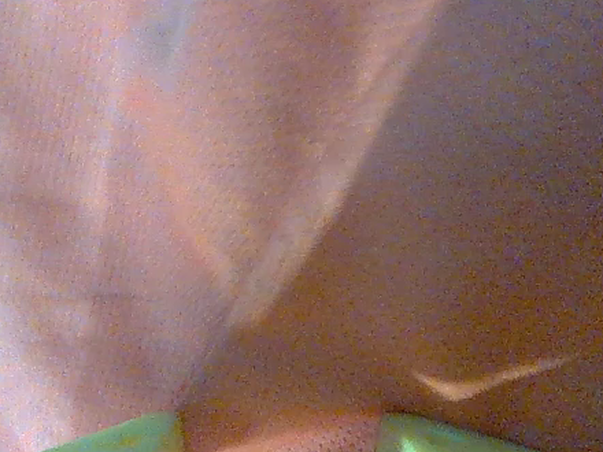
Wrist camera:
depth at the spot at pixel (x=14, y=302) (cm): 12.8
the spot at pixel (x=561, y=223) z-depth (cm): 7.7
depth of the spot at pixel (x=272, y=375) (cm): 9.7
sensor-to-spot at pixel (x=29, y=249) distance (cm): 12.5
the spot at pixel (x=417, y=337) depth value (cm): 8.7
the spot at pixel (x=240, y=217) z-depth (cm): 9.7
